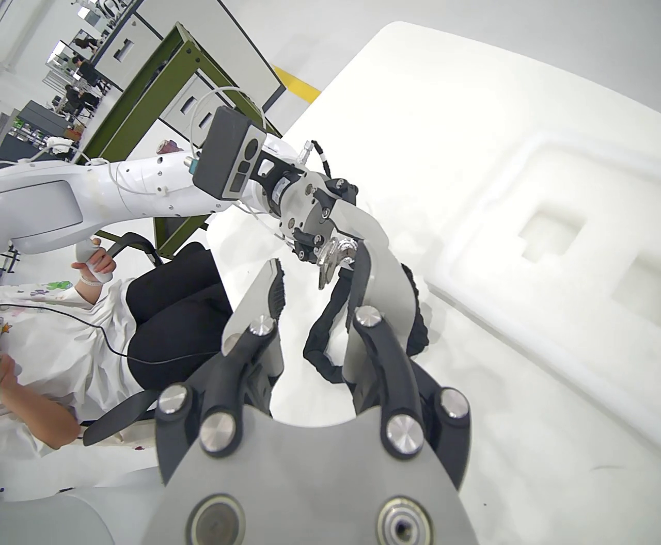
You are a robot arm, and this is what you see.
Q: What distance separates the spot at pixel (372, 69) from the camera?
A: 17.1 in.
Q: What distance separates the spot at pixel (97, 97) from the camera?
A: 161.6 in.
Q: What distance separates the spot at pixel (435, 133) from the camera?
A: 13.4 in.
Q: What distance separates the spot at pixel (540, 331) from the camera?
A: 7.7 in.
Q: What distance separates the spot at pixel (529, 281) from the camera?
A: 8.4 in.
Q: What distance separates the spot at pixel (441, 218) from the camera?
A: 12.1 in.
